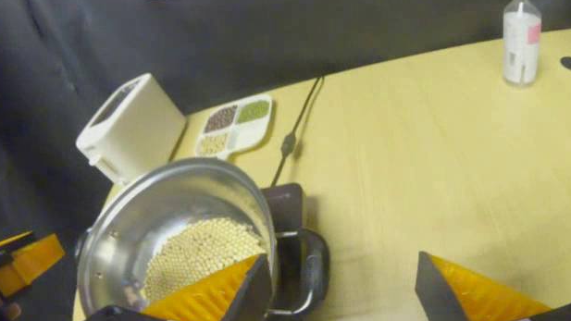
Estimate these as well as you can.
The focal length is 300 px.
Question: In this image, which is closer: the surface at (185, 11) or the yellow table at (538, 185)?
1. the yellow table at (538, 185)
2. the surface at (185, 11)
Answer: 1. the yellow table at (538, 185)

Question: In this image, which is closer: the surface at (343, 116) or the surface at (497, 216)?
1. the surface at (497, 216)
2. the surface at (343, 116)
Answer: 1. the surface at (497, 216)

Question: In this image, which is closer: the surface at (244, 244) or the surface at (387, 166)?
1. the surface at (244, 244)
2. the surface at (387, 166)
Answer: 1. the surface at (244, 244)

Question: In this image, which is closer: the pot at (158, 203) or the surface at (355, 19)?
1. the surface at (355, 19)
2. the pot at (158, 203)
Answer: 2. the pot at (158, 203)

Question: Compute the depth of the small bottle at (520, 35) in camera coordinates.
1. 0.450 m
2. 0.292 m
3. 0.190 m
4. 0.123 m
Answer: 2. 0.292 m

